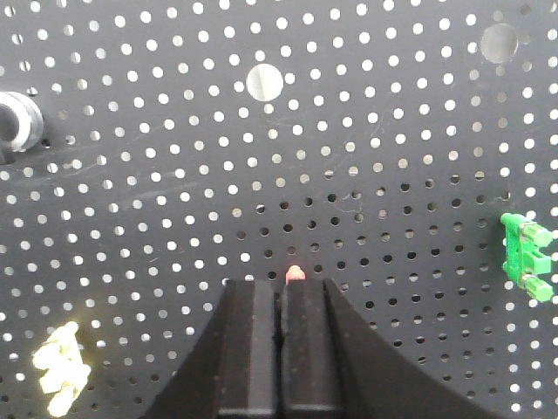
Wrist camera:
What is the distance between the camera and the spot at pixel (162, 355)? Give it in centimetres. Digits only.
30.8
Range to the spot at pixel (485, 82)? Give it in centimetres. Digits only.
27.1
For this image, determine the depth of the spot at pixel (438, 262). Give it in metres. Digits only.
0.295
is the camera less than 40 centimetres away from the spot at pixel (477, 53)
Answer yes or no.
yes
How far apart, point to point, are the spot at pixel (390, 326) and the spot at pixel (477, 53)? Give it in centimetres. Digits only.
18.8
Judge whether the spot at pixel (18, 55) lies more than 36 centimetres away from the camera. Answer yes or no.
no
